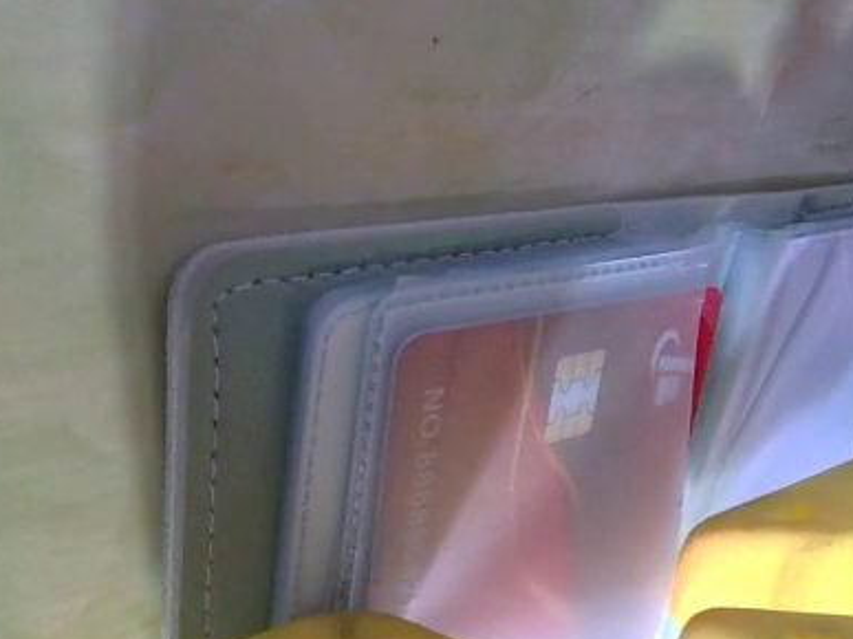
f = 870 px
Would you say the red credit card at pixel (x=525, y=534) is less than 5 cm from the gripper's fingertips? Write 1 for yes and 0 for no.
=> 1
